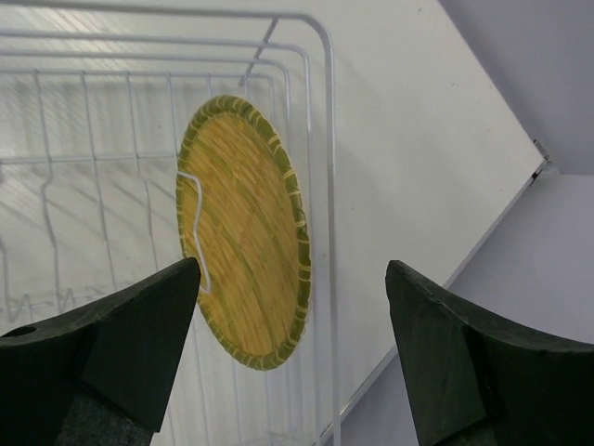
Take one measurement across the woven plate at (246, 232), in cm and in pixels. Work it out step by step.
True span ≈ 16.8 cm
Edges: (220, 96), (266, 370)
Span in the image = √((266 − 220)² + (370 − 96)²) = 278 px
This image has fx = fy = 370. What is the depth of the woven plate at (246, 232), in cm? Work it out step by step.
Distance from the camera = focal length × true span / span in the image = 370 × 16.8 / 278 = 22.4 cm
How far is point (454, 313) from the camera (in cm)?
8.8
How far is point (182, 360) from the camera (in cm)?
34.1
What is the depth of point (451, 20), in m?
0.36
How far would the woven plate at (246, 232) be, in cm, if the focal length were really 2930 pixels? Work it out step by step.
Distance from the camera = focal length × true span / span in the image = 2930 × 16.8 / 278 = 177.1 cm
